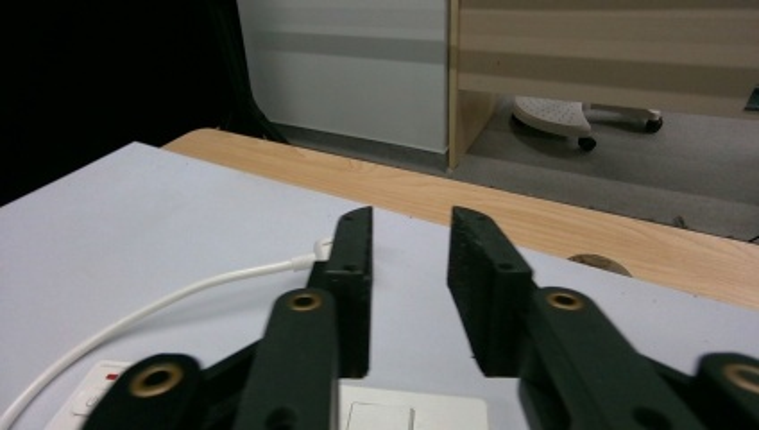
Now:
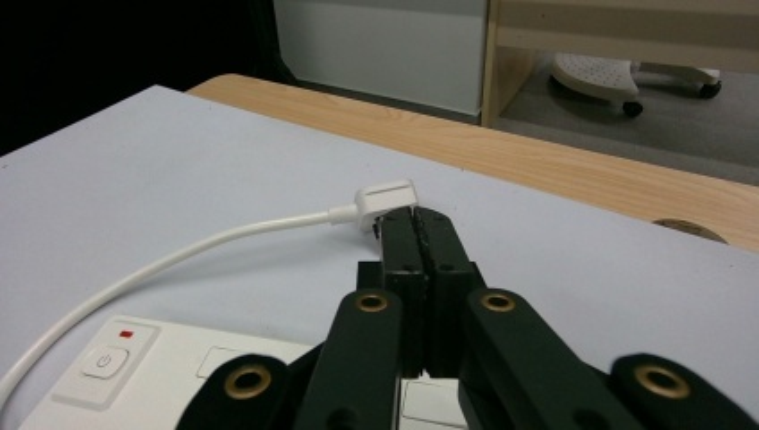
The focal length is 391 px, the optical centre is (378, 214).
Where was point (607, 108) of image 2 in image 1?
[565, 143]
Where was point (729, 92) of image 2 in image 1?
[670, 126]
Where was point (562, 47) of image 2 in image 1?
[518, 90]
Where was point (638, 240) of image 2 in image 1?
[553, 275]
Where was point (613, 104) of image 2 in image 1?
[569, 140]
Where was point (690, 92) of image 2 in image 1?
[637, 127]
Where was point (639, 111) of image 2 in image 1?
[593, 146]
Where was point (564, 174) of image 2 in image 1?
[501, 217]
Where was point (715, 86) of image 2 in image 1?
[657, 122]
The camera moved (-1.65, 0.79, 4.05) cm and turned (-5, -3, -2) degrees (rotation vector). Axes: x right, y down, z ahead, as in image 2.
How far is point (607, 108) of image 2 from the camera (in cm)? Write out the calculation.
Same point in image 1: (565, 143)
Lens distortion: small
Corrected for the turn = (565, 143) rotated by (5, 3, 2) degrees = (598, 112)
Disparity in x = 598 - 607 = -9 px, too small to triangulate
Depth by eye ~ 150.9 cm
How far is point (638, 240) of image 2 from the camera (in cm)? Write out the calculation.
Same point in image 1: (553, 275)
Lens distortion: small
Corrected for the turn = (553, 275) rotated by (5, 3, 2) degrees = (574, 248)
Disparity in x = 574 - 638 = -64 px
Pixels from centre = 574 - 378 = 196 px
Depth = (focal length * move right - pixels from centre * move ahead) / disparity = (391 * (-1.65) - 196 * 4.05) / (-64) = (-645.15 - 793.8) / (-64) = -1438.95 / (-64) = 22.5 cm
